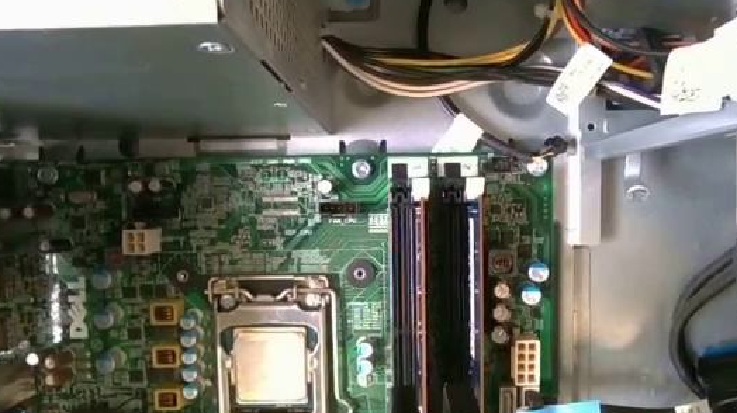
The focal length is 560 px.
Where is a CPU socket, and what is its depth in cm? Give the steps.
Pixel: (276, 320)
Edge pixels: (217, 354), (331, 354)
Size in the image = 331 - 217 = 114 px
Physical size ~ 4.8 cm
Depth = focal length * physical size / size in the image = 560 * 4.8 / 114 = 23.6 cm
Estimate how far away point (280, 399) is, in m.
0.233
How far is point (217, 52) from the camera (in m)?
0.105
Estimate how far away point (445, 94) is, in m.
0.232
